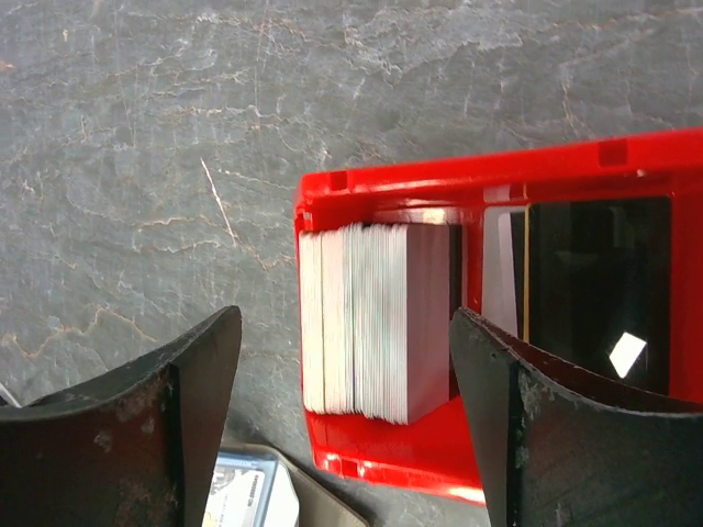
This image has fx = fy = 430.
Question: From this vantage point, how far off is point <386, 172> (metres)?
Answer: 0.154 m

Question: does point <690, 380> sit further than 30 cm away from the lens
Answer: No

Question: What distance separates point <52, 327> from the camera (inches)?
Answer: 16.4 in

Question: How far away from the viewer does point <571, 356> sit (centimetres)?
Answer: 19.4 cm

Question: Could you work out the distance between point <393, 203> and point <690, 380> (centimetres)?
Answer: 14.0 cm

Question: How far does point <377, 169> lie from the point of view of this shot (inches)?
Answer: 6.1 in

